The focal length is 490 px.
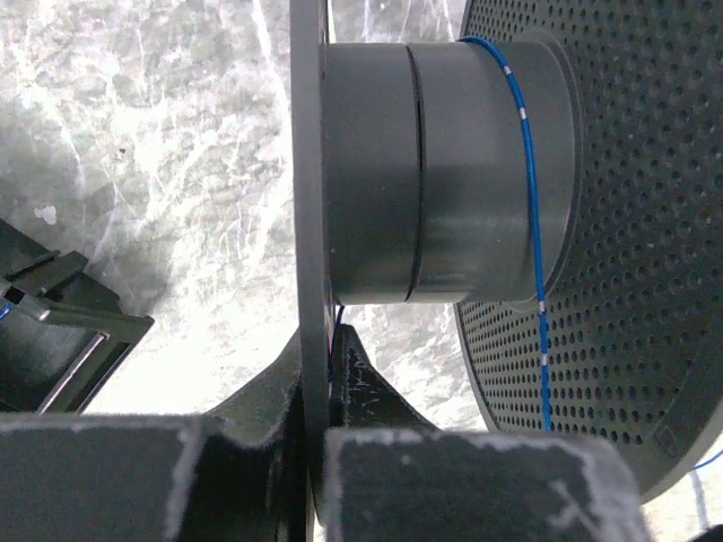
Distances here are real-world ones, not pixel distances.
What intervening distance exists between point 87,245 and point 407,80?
0.24 metres

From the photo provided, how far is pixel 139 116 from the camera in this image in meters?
0.28

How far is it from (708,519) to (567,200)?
1.490 ft

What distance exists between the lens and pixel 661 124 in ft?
0.29

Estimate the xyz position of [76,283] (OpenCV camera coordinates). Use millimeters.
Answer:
(-160, 7, 268)

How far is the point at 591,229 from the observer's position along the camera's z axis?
0.11m

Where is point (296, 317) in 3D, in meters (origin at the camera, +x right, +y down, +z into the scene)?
(-0.043, 0.031, 0.319)

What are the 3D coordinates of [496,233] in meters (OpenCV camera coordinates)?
(0.034, -0.010, 0.125)

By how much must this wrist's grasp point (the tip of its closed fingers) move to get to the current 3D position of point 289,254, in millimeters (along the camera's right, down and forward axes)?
(-36, -29, 159)

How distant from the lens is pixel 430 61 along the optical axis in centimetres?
12.5

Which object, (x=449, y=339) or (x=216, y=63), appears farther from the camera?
(x=449, y=339)

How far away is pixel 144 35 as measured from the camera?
0.873 ft

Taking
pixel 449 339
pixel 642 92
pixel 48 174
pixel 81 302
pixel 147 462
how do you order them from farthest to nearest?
pixel 449 339
pixel 48 174
pixel 81 302
pixel 642 92
pixel 147 462

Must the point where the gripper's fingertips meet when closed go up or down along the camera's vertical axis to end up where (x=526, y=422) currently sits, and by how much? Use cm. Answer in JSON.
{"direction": "down", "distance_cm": 2.7}

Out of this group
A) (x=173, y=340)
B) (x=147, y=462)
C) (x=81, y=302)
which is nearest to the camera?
(x=147, y=462)

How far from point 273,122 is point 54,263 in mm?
144

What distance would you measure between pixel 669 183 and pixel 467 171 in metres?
0.04

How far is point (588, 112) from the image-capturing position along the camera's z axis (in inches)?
4.46

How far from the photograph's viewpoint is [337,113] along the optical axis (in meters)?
0.12

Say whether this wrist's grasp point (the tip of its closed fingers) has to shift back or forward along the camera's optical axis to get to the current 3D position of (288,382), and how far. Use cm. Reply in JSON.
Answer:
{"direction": "back", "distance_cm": 5.5}

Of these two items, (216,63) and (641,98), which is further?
(216,63)

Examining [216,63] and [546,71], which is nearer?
[546,71]

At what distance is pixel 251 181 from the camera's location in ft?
0.96

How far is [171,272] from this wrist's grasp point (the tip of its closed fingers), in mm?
186

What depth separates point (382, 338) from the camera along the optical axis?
0.33 meters

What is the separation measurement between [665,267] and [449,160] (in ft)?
0.17

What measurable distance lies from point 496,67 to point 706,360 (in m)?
0.08
